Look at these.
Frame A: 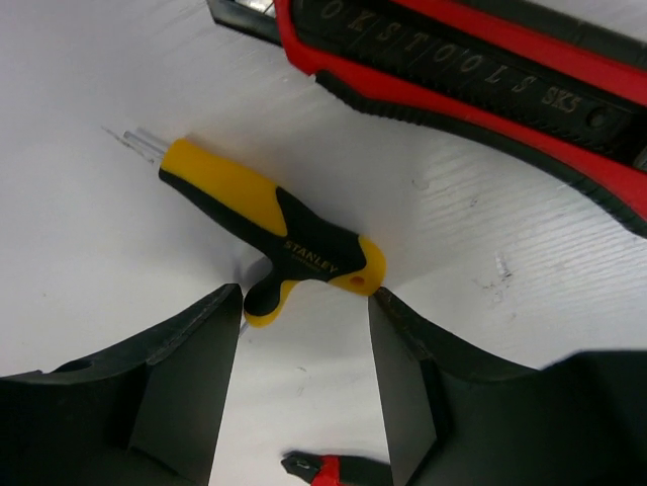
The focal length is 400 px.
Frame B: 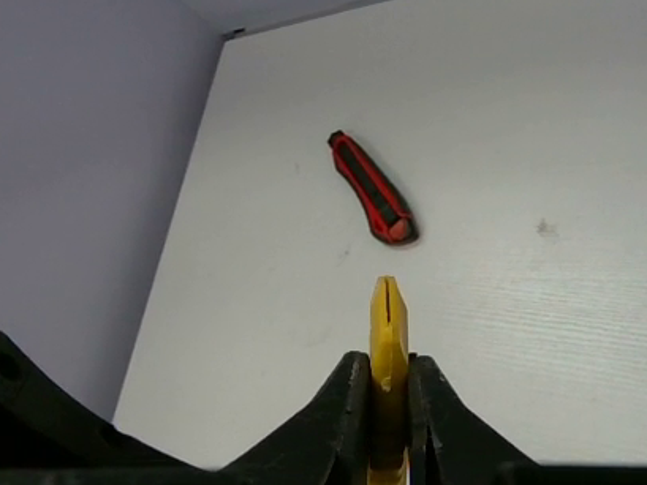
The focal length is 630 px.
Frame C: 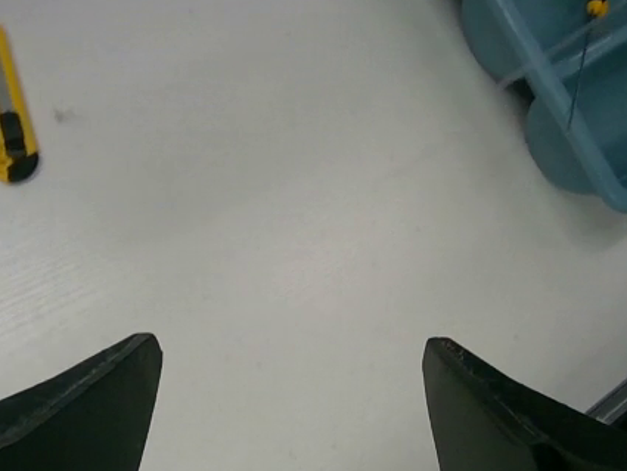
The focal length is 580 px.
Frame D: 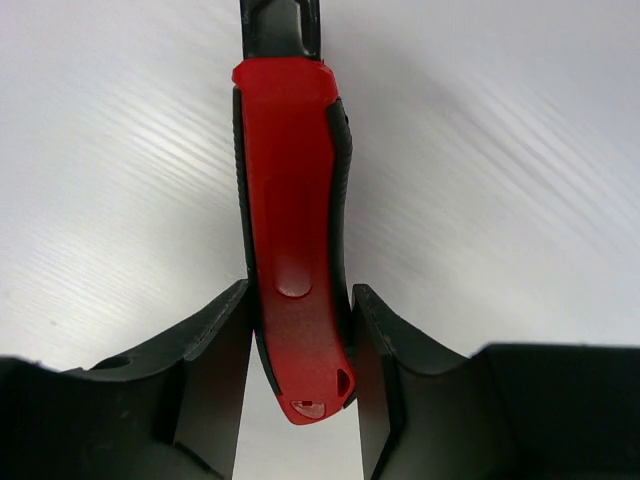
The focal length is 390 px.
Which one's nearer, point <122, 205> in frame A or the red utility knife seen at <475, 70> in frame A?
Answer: Weighing point <122, 205> in frame A against the red utility knife seen at <475, 70> in frame A for camera distance, the nearer is the red utility knife seen at <475, 70> in frame A.
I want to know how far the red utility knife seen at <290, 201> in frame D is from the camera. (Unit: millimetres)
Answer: The red utility knife seen at <290, 201> in frame D appears at a camera distance of 111 mm.
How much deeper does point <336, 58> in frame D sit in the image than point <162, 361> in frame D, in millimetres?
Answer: Measured from the camera, point <336, 58> in frame D sits behind point <162, 361> in frame D by 57 mm.
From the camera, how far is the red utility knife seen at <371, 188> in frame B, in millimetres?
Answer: The photo places the red utility knife seen at <371, 188> in frame B at a depth of 570 mm.
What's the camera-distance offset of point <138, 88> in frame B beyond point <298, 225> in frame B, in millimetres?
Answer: How much farther point <138, 88> in frame B is than point <298, 225> in frame B from the camera: 151 mm.
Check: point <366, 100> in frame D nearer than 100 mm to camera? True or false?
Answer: False
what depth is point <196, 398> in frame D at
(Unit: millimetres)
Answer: The distance from the camera to point <196, 398> in frame D comes out to 76 mm.
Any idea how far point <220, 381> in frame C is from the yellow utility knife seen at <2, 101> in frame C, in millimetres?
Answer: Measured point to point, point <220, 381> in frame C and the yellow utility knife seen at <2, 101> in frame C are 268 mm apart.
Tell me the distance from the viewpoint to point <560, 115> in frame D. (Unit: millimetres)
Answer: Relative to the camera, point <560, 115> in frame D sits at a depth of 139 mm.
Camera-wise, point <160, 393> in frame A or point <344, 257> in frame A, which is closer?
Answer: Between point <344, 257> in frame A and point <160, 393> in frame A, the nearer to the camera turns out to be point <160, 393> in frame A.
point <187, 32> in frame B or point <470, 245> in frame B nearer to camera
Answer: Point <187, 32> in frame B and point <470, 245> in frame B differ in depth, and the closer of them is point <470, 245> in frame B.
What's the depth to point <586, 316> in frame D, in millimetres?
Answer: Point <586, 316> in frame D appears at a camera distance of 187 mm.
